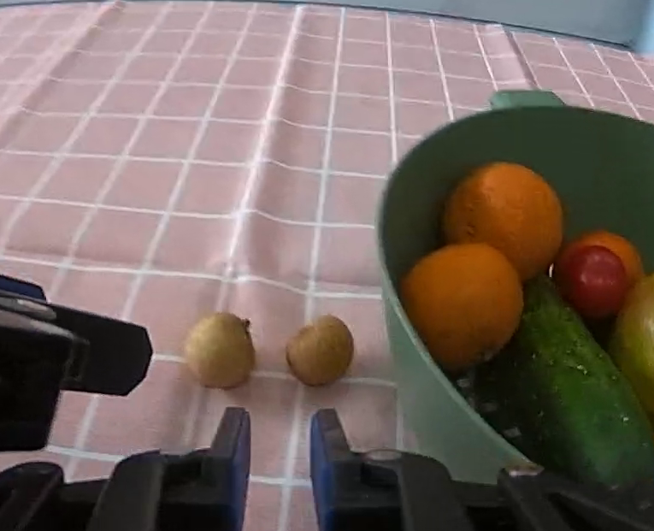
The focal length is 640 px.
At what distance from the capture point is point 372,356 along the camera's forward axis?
251 millimetres

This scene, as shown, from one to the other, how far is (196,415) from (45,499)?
0.490ft

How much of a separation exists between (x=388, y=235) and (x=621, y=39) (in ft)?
5.699

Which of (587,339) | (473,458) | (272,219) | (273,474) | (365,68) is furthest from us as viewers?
(365,68)

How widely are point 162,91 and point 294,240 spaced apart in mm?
173

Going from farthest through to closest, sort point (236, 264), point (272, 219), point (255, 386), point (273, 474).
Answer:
1. point (272, 219)
2. point (236, 264)
3. point (255, 386)
4. point (273, 474)

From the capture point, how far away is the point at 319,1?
161.8 cm

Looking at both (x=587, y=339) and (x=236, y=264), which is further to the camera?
(x=236, y=264)

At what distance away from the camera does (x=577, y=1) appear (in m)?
1.539

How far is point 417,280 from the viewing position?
199 millimetres

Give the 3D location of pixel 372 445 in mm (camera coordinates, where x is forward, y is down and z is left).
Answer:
(220, 64, -16)

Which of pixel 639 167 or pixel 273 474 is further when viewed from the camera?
pixel 639 167

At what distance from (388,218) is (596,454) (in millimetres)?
92

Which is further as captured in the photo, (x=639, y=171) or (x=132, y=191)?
(x=132, y=191)

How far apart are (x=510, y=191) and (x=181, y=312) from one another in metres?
0.139

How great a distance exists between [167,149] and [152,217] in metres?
0.062

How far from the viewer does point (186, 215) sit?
0.309 m

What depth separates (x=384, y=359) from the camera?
0.250m

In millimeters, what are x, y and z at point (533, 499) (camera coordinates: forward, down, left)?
(81, 32, -29)

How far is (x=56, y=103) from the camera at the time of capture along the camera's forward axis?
0.390m

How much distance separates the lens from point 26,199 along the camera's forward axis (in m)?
0.312

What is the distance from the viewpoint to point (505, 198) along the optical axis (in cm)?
21.5

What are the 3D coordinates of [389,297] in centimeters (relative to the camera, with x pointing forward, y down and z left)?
(16.3, 0.8, -1.6)
